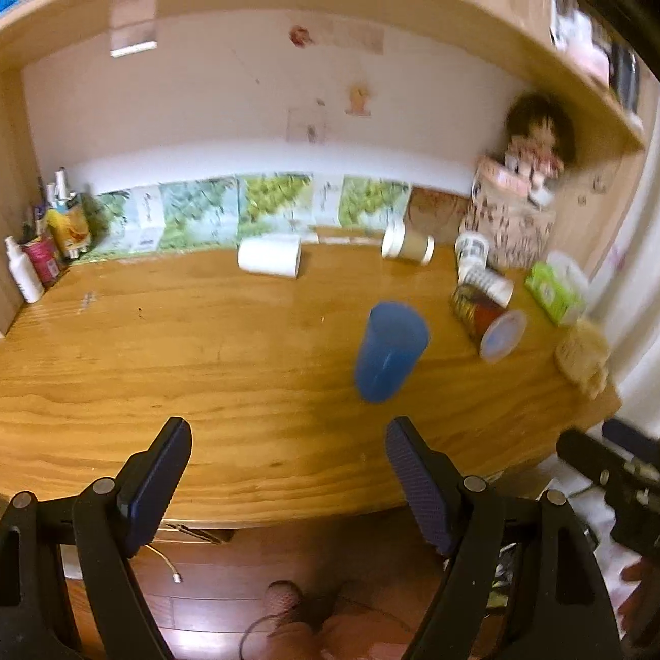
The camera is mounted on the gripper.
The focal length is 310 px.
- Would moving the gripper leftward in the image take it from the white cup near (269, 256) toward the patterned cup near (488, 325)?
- No.
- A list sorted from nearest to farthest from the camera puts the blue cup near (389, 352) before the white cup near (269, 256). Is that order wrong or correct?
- Correct.
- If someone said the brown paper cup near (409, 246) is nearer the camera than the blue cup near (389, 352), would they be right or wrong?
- Wrong.
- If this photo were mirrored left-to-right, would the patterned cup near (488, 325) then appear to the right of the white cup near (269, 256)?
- No.
